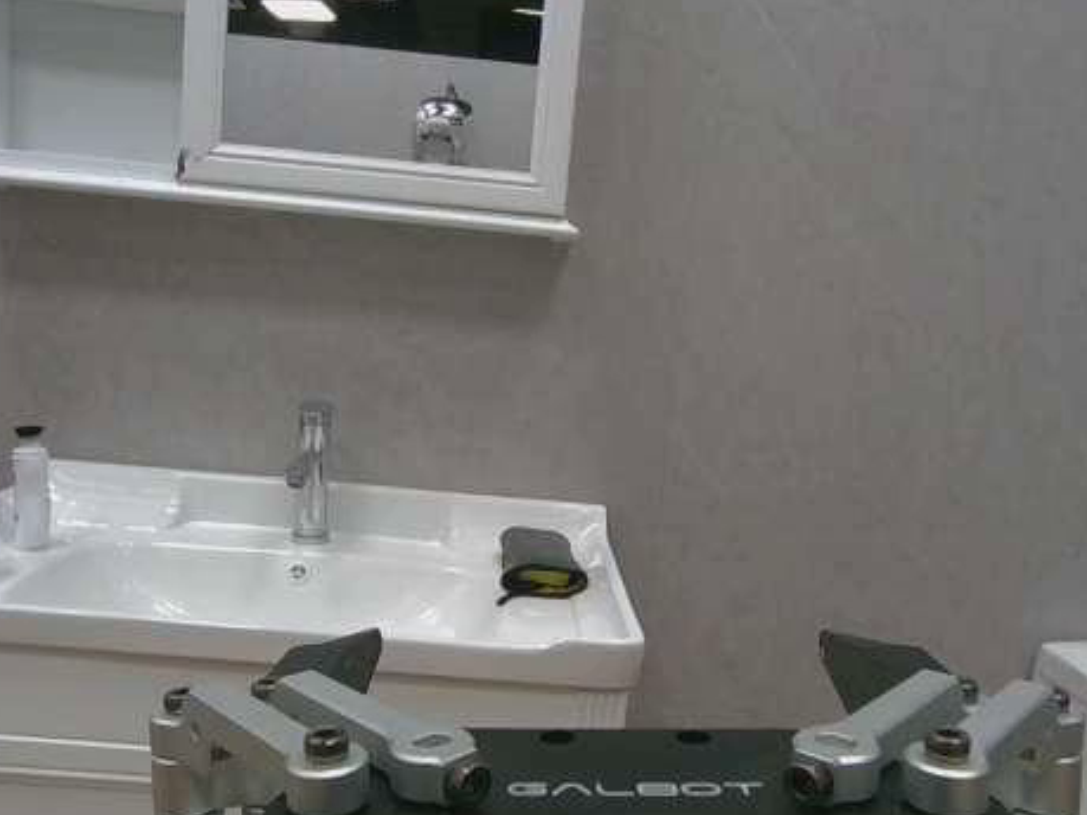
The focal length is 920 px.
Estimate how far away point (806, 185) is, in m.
1.22
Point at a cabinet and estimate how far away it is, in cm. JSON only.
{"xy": [69, 29], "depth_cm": 114.6}
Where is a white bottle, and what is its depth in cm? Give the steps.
Location: (29, 491)
Edges: (31, 425), (31, 548)
Span in the image = 548 − 425 = 123 px
Actual span ≈ 14.3 cm
Distance from the camera = focal length × actual span ÷ span in the image = 920 × 14.3 ÷ 123 = 107.0 cm
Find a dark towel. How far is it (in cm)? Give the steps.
Location: (543, 562)
Edges: (500, 564), (575, 561)
Span in the image = √((575 − 500)² + (564 − 561)²) = 75 px
Actual span ≈ 9.1 cm
Distance from the camera = focal length × actual span ÷ span in the image = 920 × 9.1 ÷ 75 = 111.6 cm
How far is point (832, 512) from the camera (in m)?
1.32
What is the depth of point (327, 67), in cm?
111.7
